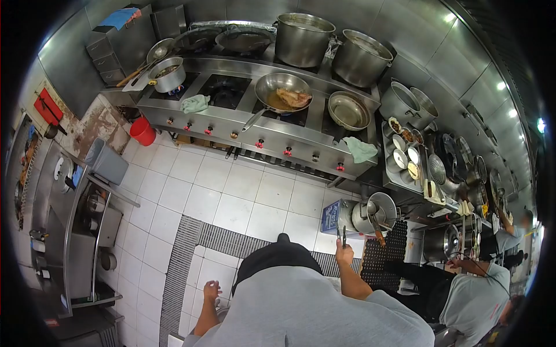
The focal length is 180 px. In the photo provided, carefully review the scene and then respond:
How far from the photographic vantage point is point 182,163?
5.268 feet

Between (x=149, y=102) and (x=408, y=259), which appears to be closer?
(x=149, y=102)

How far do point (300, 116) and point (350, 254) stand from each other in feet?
2.520

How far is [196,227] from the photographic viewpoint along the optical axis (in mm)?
1430

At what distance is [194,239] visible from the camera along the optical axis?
4.588ft

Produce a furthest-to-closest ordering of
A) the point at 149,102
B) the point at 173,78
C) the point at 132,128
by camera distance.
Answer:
1. the point at 132,128
2. the point at 149,102
3. the point at 173,78

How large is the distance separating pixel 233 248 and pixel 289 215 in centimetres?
57.5

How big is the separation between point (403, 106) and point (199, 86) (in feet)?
4.399

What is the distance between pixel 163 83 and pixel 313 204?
156.7cm

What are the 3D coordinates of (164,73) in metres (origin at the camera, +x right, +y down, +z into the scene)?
(-0.785, -0.747, 0.876)

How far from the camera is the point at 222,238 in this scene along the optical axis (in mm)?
1443

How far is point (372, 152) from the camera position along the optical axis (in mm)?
905

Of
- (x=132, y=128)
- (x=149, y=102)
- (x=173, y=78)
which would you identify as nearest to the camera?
(x=173, y=78)

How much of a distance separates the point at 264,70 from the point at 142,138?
4.681 feet

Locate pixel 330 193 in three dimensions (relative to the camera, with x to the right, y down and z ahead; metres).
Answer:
(0.520, 0.116, 1.685)

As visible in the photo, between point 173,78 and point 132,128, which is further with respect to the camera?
point 132,128

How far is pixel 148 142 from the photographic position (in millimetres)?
1559

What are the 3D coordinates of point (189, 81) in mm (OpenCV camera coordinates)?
(-620, -704, 1001)

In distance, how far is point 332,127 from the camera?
1007mm

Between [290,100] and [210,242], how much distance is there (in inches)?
50.34

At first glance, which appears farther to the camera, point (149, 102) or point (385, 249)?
point (385, 249)

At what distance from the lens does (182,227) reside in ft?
4.631

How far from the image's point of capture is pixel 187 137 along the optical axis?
1.475 metres
